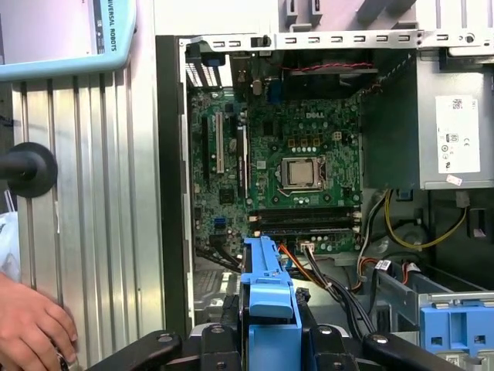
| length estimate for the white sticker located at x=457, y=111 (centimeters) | 8 |
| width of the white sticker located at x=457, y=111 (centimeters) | 4 |
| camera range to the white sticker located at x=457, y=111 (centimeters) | 30 |
